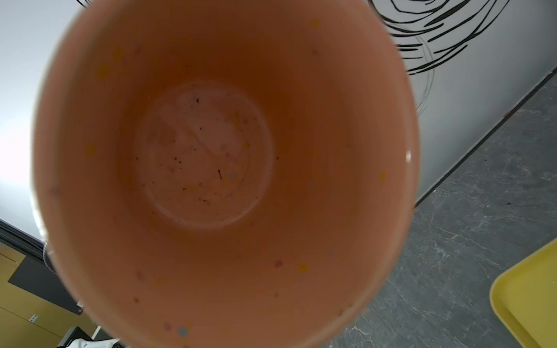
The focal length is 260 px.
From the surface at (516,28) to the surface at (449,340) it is 48.4 cm.
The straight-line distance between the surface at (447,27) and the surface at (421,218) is 31.2 cm.
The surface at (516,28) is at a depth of 49.9 cm.
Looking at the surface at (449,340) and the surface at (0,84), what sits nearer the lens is the surface at (449,340).
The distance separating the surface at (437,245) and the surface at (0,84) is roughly 87.3 cm.
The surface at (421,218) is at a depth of 50.2 cm.
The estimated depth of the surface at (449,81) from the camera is 52.3 cm.
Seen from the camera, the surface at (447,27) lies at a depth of 49.4 cm.
